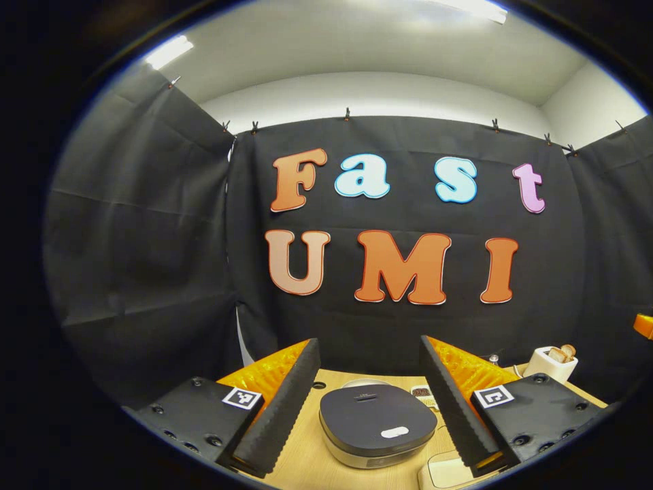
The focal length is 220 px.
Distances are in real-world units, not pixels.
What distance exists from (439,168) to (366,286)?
2.085ft

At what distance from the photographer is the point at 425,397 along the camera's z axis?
51.3cm

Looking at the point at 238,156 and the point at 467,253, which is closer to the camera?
the point at 467,253

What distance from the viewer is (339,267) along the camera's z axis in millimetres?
862

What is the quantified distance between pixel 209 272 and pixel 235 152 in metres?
0.75

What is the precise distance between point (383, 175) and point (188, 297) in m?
0.99

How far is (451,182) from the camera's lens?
2.470 ft

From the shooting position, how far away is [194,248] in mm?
828

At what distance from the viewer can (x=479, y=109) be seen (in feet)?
2.44

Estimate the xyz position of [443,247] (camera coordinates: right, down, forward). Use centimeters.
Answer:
(44.3, 0.9, 73.9)

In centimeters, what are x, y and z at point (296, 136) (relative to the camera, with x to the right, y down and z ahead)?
(-17.6, -62.7, 98.8)

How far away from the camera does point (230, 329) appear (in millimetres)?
958

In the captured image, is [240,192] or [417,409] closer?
[417,409]

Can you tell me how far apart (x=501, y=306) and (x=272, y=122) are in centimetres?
156.3

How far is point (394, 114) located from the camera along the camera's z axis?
0.87 metres

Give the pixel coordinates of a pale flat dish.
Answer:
[441,473]

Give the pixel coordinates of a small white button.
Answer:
(394, 432)

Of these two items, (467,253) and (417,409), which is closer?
(417,409)

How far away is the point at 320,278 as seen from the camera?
2.916 ft
